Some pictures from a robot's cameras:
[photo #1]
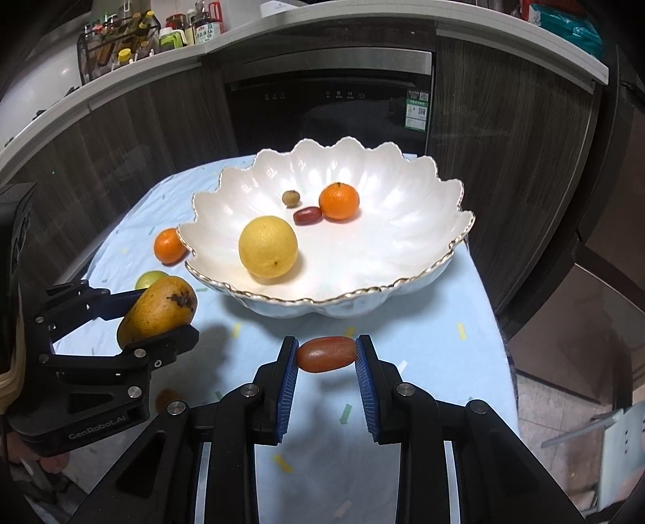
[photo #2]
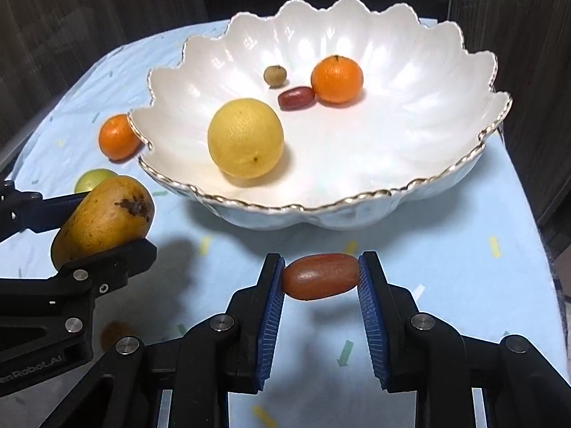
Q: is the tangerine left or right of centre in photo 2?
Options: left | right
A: left
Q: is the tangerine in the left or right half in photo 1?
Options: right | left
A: left
